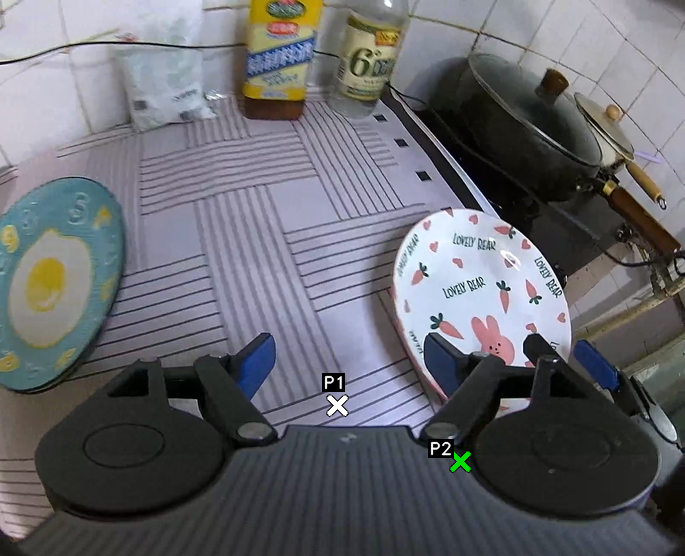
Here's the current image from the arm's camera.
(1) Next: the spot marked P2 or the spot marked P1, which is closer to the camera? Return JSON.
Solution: {"estimate": "spot marked P2"}
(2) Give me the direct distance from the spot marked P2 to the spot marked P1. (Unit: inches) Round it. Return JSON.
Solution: {"estimate_in": 7}
